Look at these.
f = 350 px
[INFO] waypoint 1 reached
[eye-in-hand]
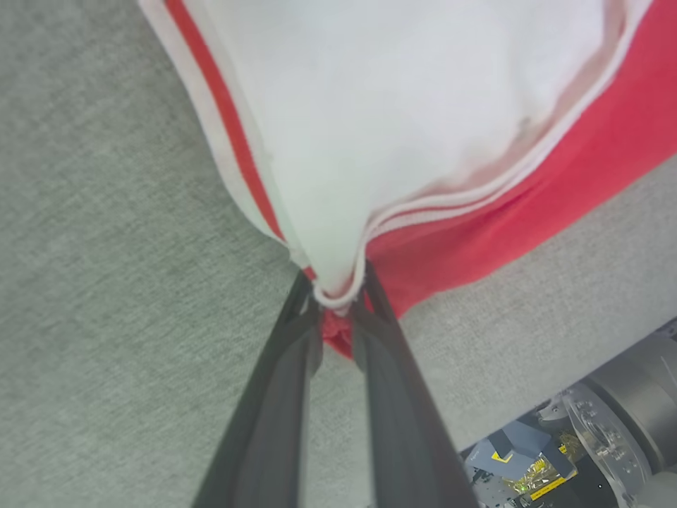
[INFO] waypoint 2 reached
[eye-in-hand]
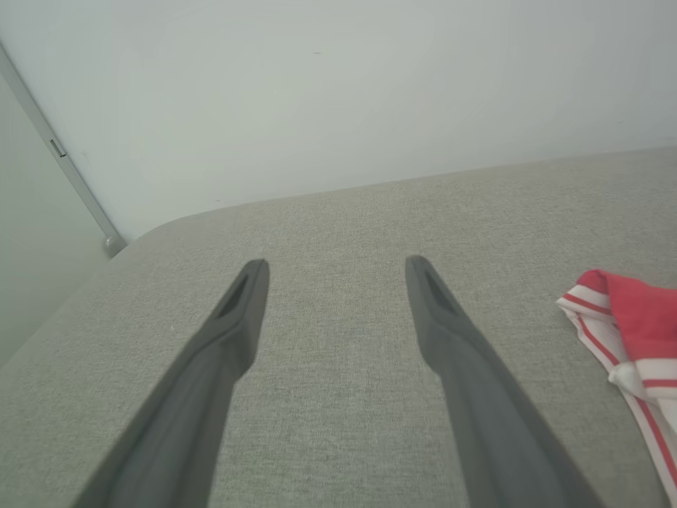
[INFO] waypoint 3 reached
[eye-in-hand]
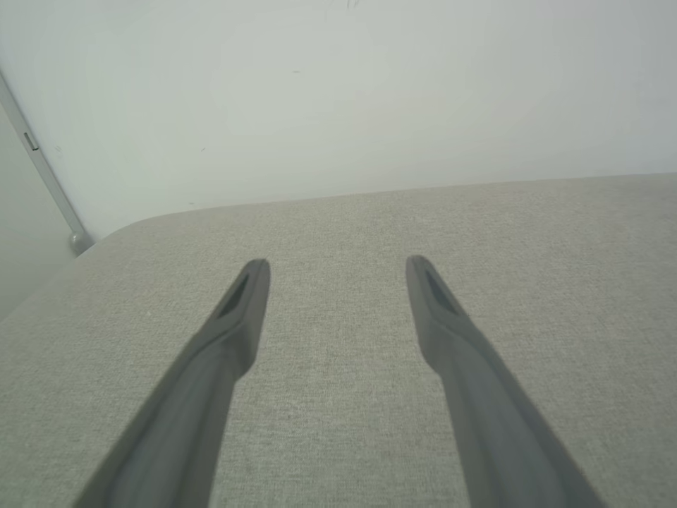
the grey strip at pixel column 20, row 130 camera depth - 674 millimeters
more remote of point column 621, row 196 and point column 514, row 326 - point column 621, row 196
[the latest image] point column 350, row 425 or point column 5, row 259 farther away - point column 5, row 259
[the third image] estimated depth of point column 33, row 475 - 213 millimeters
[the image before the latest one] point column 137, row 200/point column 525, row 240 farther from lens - point column 137, row 200
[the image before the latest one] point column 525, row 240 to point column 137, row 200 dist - 783 millimeters
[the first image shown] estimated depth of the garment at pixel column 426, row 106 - 87 millimeters
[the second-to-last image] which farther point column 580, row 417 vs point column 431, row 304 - point column 580, row 417
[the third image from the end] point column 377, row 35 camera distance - 79 millimeters
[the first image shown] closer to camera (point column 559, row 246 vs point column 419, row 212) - point column 419, row 212
